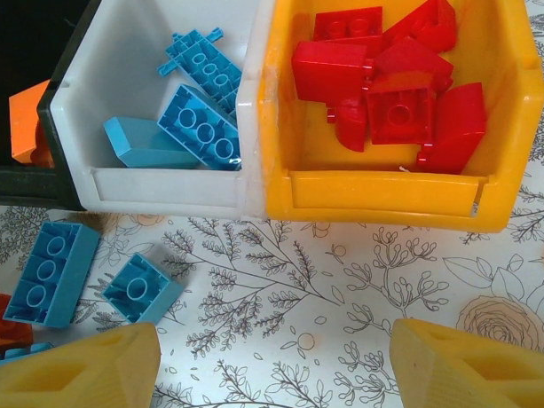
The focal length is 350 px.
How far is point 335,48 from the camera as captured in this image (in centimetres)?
18.5

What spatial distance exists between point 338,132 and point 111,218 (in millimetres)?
170

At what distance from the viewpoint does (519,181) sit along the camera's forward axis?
15.4 cm

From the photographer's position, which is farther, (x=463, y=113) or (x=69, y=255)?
(x=69, y=255)

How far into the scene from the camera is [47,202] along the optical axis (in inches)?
8.85

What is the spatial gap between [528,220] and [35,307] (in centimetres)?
29.1

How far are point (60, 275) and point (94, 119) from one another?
10.0cm

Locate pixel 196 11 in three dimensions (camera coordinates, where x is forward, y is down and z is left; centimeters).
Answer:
(26.8, -15.0, 5.9)

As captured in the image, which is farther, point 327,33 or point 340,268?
point 327,33

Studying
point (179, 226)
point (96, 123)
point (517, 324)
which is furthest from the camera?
point (179, 226)

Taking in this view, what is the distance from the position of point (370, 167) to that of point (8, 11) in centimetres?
30.9

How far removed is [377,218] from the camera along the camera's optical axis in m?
0.179

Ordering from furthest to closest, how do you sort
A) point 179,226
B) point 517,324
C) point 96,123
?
point 179,226
point 96,123
point 517,324

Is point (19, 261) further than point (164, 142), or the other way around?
point (19, 261)

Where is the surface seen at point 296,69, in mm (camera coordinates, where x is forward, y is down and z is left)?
(191, -74, -14)

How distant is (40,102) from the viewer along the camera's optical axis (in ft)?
0.643

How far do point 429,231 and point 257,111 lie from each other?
0.121 metres

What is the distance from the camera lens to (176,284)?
201 mm

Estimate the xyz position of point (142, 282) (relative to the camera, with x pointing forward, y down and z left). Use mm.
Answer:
(201, 46, 76)

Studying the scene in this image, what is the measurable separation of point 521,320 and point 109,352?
0.626ft

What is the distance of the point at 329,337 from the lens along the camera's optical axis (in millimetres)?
187

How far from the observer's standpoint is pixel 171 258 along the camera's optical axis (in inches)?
8.86

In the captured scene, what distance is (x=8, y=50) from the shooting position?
276mm
